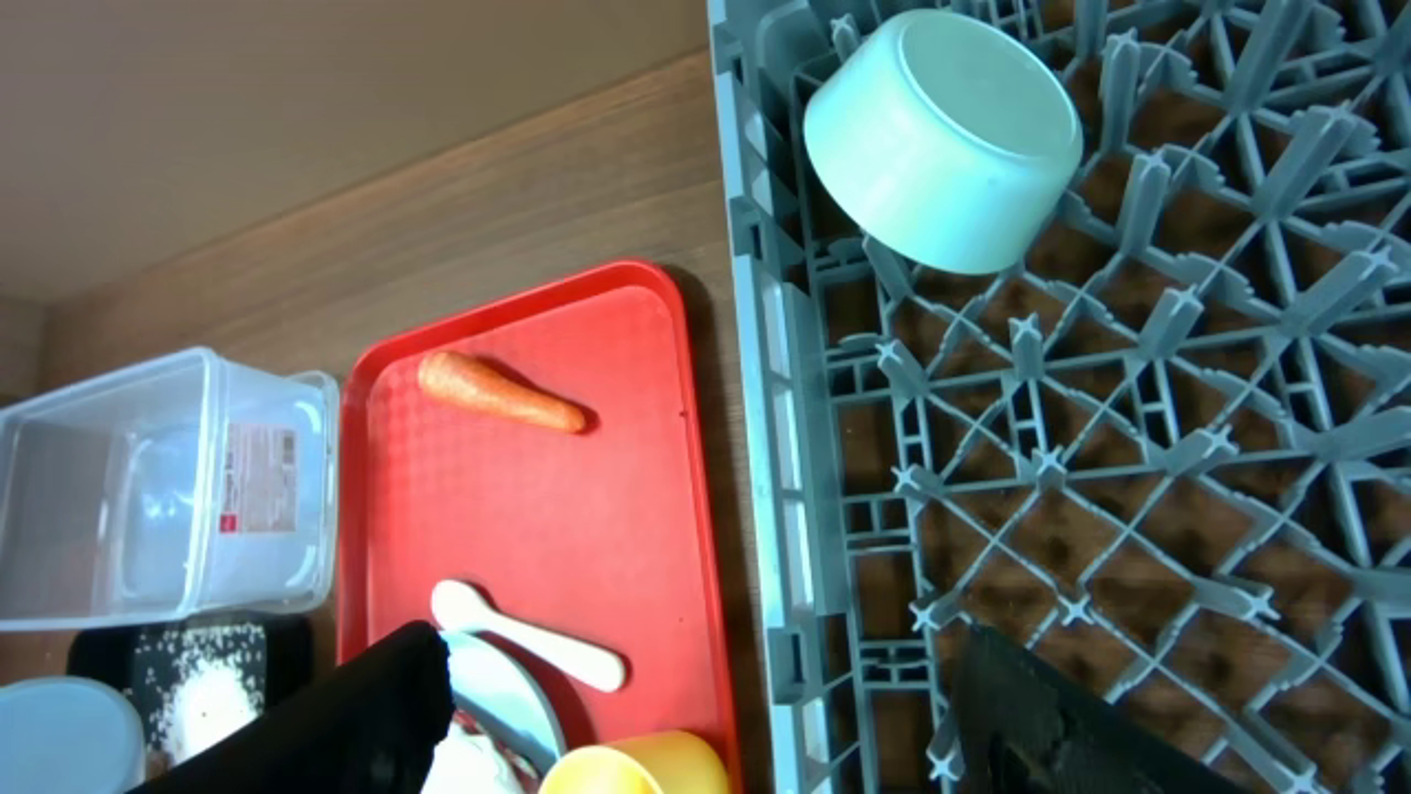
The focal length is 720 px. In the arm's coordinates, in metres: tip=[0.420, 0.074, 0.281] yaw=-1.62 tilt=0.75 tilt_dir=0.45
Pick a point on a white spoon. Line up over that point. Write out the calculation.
White spoon: pixel (589, 662)
Spot straight below the gripper: (936, 582)
Gap right in the picture ≈ -0.200 m
Gap up in the picture ≈ -0.050 m
Picture right, in the arm's axes = (cos(yaw), sin(yaw)) = (cos(-1.62), sin(-1.62)) = (-0.049, -0.999)
Picture up, in the arm's axes = (-sin(yaw), cos(yaw)) = (0.999, -0.049)
Move = gap right · picture right + gap up · picture up = -0.200 · (-0.049, -0.999) + (-0.050) · (0.999, -0.049) = (-0.040, 0.202) m
Target = tip + move = (0.420, 0.074) + (-0.040, 0.202) = (0.380, 0.276) m
Distance to move = √((-0.040)² + 0.202²) = 0.206 m
Lined up already (within 0.02 m)? 0.206 ≥ 0.02, so no
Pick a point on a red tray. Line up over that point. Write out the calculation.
Red tray: pixel (541, 514)
Spot straight below the gripper: (936, 582)
Gap right in the picture ≈ -0.244 m
Gap up in the picture ≈ 0.037 m
Picture right, in the arm's axes = (cos(yaw), sin(yaw)) = (cos(-1.62), sin(-1.62)) = (-0.049, -0.999)
Picture up, in the arm's axes = (-sin(yaw), cos(yaw)) = (0.999, -0.049)
Move = gap right · picture right + gap up · picture up = -0.244 · (-0.049, -0.999) + 0.037 · (0.999, -0.049) = (0.049, 0.242) m
Target = tip + move = (0.420, 0.074) + (0.049, 0.242) = (0.469, 0.316) m
Distance to move = √(0.049² + 0.242²) = 0.247 m
Lined up already (within 0.02 m)? 0.247 ≥ 0.02, so no
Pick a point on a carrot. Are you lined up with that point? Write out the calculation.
Carrot: pixel (457, 378)
Spot straight below the gripper: (936, 582)
Gap right in the picture ≈ -0.292 m
Gap up in the picture ≈ 0.125 m
Picture right, in the arm's axes = (cos(yaw), sin(yaw)) = (cos(-1.62), sin(-1.62)) = (-0.049, -0.999)
Picture up, in the arm's axes = (-sin(yaw), cos(yaw)) = (0.999, -0.049)
Move = gap right · picture right + gap up · picture up = -0.292 · (-0.049, -0.999) + 0.125 · (0.999, -0.049) = (0.139, 0.286) m
Target = tip + move = (0.420, 0.074) + (0.139, 0.286) = (0.559, 0.360) m
Distance to move = √(0.139² + 0.286²) = 0.318 m
Lined up (within 0.02 m)? 0.318 ≥ 0.02, so no
